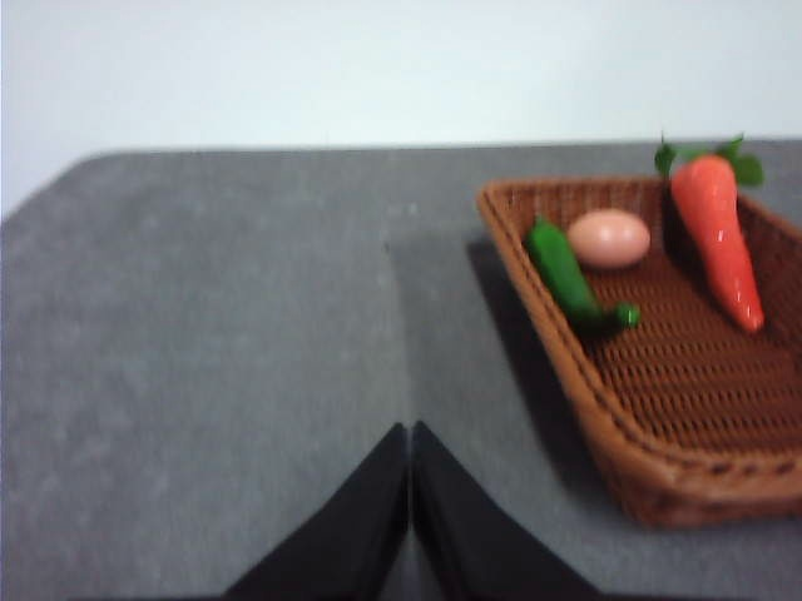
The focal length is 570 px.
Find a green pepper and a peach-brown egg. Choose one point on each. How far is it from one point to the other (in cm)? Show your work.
Green pepper: pixel (549, 251), depth ≈ 38.5 cm
Peach-brown egg: pixel (608, 238), depth ≈ 40.1 cm
Gap in the image plane ≈ 4.6 cm
Depth gap = 40.1 - 38.5 = 1.6 cm
Total distance = sqrt(gap in the image plane^2 + depth gap^2) = sqrt(4.6^2 + 1.6^2) = 4.9 cm
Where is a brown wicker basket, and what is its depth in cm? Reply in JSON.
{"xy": [686, 401], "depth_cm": 30.6}
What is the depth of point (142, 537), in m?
0.250
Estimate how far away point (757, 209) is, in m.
0.398
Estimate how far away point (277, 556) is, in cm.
7.4
